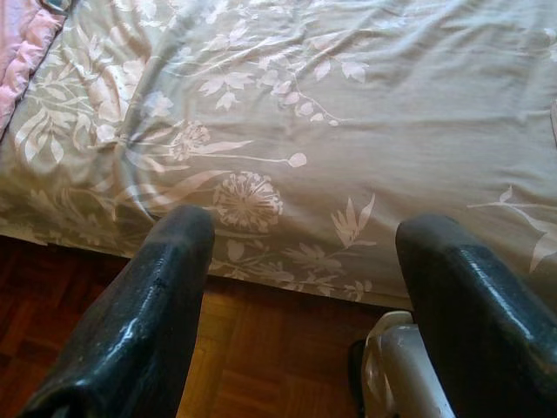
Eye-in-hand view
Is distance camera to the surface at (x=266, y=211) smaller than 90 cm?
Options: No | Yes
Yes
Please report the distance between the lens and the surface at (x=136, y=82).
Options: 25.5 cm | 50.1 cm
50.1 cm
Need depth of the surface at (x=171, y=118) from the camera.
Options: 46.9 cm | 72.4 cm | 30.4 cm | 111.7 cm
46.9 cm
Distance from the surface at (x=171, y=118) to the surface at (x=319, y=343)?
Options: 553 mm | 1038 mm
553 mm
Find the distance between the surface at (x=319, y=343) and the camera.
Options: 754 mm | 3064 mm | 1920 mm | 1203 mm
754 mm
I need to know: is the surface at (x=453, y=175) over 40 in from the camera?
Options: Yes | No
No
